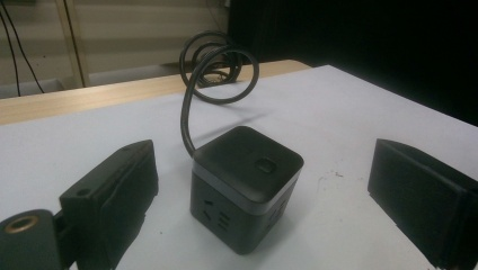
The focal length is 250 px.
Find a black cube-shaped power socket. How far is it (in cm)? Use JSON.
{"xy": [245, 183], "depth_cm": 14.3}
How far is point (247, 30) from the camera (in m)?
1.395
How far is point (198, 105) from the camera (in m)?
0.322
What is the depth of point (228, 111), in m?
0.319
